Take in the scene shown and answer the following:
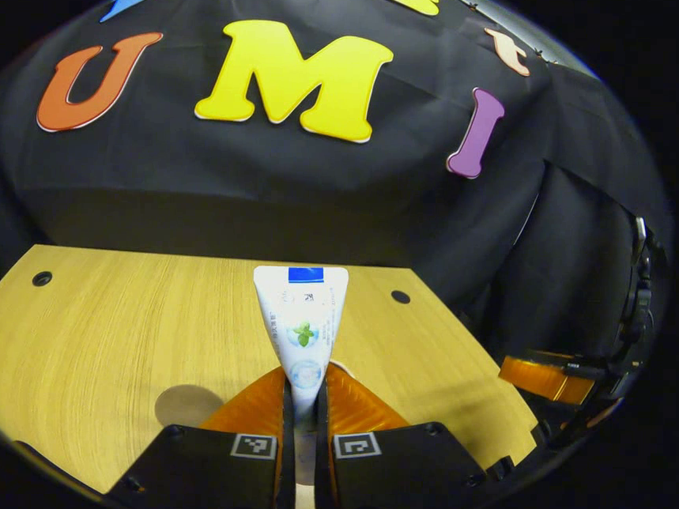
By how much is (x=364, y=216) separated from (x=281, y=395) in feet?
1.844

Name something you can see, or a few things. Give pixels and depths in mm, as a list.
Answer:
- toothpaste (302,322): 106 mm
- desktop (118,331): 266 mm

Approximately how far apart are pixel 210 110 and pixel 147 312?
447 mm

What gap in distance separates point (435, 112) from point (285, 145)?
1.218ft

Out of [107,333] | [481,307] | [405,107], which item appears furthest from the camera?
[481,307]

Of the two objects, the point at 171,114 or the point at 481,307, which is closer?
the point at 171,114

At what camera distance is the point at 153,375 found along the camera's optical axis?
0.769ft

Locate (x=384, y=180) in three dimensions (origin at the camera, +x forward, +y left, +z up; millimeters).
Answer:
(571, -110, 198)

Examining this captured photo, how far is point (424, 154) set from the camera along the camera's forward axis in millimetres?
550

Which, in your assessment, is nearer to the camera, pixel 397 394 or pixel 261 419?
pixel 261 419

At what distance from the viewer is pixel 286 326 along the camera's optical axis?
0.105 metres

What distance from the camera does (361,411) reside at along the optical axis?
87mm

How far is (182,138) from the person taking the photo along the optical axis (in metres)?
0.376

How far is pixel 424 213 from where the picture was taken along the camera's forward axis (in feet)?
2.203

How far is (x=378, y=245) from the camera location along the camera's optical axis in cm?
69.7

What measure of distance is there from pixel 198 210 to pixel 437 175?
0.588 metres

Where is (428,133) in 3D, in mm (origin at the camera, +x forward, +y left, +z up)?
(517, -220, 325)

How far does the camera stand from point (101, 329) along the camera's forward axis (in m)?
0.249
